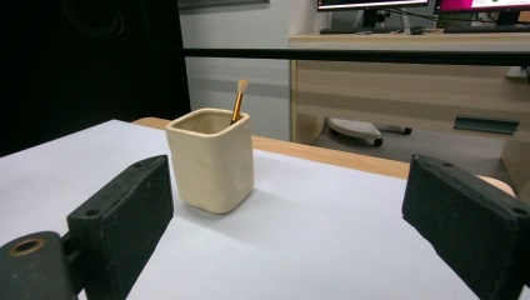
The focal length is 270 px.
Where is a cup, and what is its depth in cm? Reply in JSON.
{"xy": [210, 144], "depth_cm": 28.0}
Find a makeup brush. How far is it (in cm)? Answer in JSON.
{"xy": [241, 84], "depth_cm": 33.4}
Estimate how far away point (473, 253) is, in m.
0.069
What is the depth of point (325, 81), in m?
1.452
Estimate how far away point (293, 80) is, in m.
1.526
